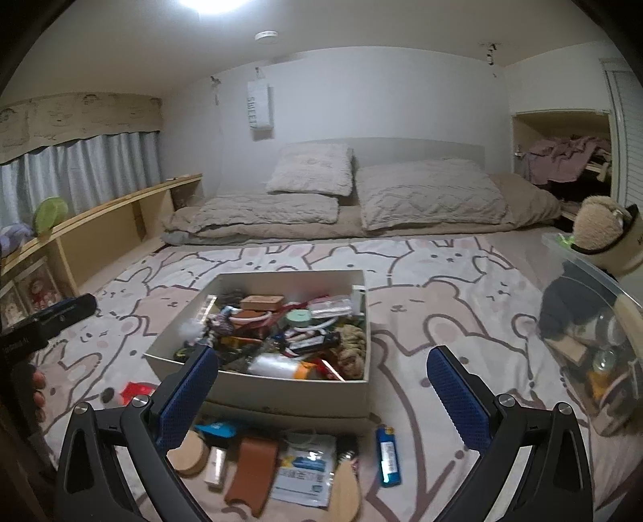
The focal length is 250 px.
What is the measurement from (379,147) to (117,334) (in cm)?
138.2

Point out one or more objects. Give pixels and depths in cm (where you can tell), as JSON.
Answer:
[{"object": "clear bin", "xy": [591, 341]}, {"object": "white box", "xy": [281, 392], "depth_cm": 24.5}, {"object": "white pouch", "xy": [306, 474], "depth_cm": 21.5}, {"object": "blue lighter", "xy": [388, 454], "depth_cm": 23.3}, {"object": "brown leather case", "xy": [251, 470], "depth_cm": 21.4}]

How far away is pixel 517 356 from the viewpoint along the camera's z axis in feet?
1.047

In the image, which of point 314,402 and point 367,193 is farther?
point 367,193

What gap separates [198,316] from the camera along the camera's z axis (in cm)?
40.6

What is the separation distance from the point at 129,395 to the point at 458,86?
1816mm

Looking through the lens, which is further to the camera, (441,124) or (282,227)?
(441,124)

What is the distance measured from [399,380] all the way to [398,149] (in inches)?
47.71

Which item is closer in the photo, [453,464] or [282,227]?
[453,464]

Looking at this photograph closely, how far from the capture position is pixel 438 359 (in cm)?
9.7

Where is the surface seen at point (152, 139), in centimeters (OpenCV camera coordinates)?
(-110.2, -88.0, 112.4)

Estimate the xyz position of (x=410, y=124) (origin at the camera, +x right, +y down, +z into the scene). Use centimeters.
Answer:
(47.0, -81.9, 110.1)

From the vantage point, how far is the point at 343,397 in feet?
0.776

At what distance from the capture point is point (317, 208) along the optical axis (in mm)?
995

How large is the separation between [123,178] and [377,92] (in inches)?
57.97

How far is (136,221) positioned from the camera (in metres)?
1.066

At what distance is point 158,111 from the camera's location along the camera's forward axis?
1.082m

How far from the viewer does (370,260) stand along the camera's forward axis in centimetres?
75.0
